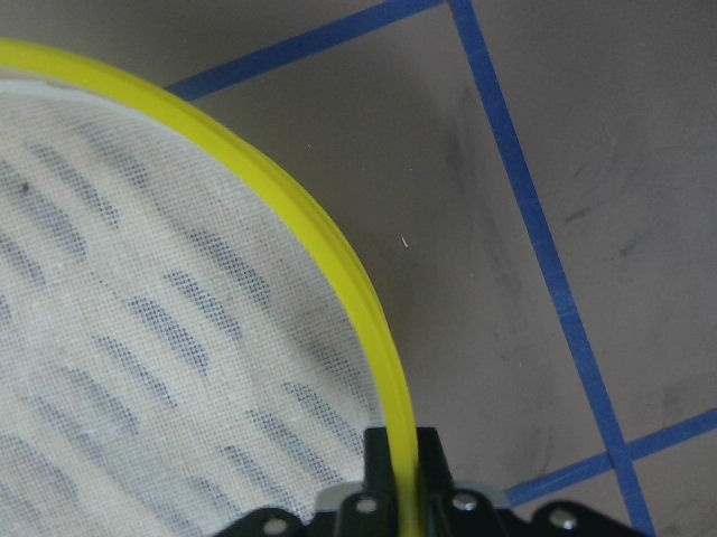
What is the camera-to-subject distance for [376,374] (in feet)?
0.41

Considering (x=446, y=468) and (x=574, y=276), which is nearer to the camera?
(x=446, y=468)

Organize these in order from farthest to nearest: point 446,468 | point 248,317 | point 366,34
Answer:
point 366,34 → point 248,317 → point 446,468

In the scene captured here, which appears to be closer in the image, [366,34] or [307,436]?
[307,436]

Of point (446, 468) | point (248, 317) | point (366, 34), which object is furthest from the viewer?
point (366, 34)

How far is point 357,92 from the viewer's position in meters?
0.24

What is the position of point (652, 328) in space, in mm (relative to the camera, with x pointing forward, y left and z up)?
(251, -139, -31)

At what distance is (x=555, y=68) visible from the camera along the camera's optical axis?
0.787 ft

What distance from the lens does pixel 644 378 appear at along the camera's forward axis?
0.25 m

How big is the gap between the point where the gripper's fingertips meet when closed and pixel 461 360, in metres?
0.10

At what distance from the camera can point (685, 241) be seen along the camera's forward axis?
0.25 metres

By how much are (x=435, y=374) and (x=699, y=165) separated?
0.16 m

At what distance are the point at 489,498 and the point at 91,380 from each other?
119mm

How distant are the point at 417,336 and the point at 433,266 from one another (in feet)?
0.11

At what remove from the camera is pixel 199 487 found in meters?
0.16

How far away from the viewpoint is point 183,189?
148 mm

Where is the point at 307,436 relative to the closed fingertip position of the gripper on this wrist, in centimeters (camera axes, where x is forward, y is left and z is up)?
(-0.2, 2.8, 0.8)

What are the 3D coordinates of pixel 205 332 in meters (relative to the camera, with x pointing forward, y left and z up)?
(0.156, 0.048, -0.020)

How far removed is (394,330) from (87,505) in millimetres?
139

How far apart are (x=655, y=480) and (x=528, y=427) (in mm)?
71

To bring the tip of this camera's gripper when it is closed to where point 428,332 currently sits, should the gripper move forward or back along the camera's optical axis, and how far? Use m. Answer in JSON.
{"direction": "forward", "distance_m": 0.088}

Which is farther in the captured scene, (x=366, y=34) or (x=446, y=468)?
(x=366, y=34)

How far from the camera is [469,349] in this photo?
24.9 cm

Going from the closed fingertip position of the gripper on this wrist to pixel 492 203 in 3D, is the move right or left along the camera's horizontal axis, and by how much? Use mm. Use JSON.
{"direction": "right", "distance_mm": 49}

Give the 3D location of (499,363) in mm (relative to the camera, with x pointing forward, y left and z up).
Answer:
(250, -64, -47)

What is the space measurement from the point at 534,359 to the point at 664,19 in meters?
0.17

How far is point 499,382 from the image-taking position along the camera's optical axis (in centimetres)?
25.0
